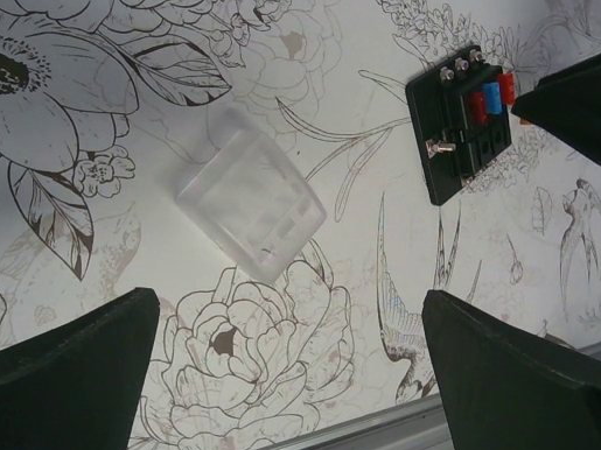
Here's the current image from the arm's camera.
- Could you estimate how far point x=23, y=349 is from the camera?
- 90 millimetres.
- What is the distance between the camera and point x=409, y=196?
- That's 296 millimetres.
- i need the depth for point x=225, y=299
- It's 230 millimetres away.
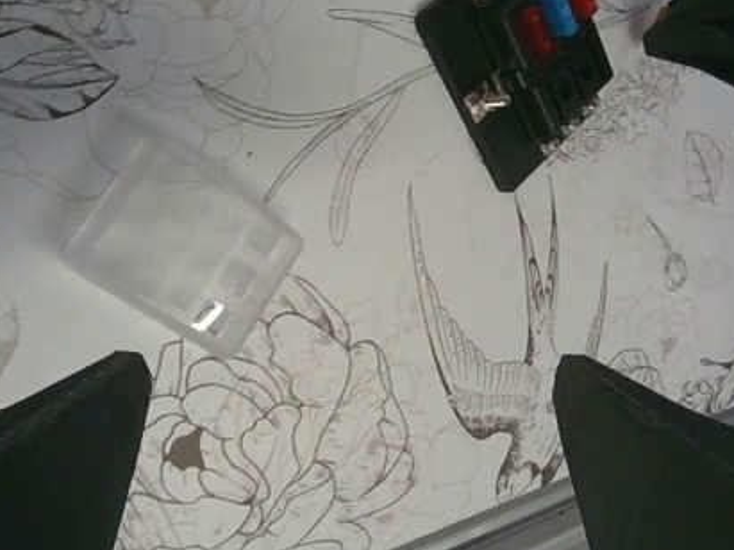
- Could you estimate how far point x=640, y=413 is from the camera?
- 106 millimetres.
- What is the distance between the camera and point x=20, y=47?
- That's 196 millimetres.
- i need the depth for point x=452, y=309
- It's 300 millimetres away.
